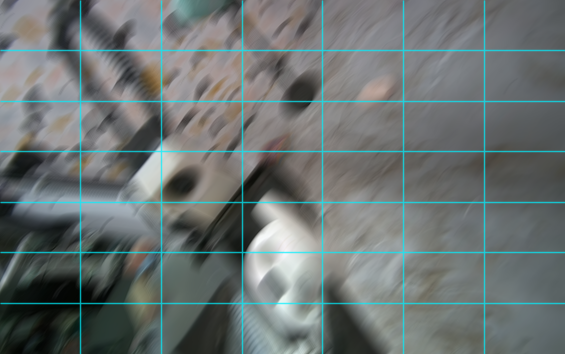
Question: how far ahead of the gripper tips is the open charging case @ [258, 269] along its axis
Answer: 25 millimetres

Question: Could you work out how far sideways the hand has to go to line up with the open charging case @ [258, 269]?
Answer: 11 millimetres to the left

